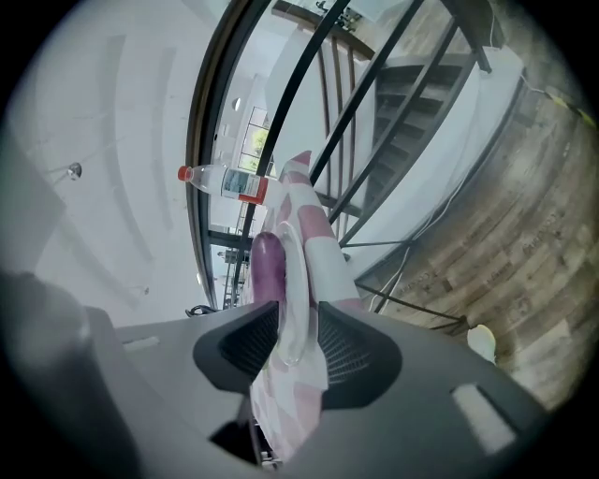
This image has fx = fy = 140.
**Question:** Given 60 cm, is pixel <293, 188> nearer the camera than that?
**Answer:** Yes.

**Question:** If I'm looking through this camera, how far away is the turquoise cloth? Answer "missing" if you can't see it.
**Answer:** missing

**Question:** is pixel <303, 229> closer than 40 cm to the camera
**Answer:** Yes.

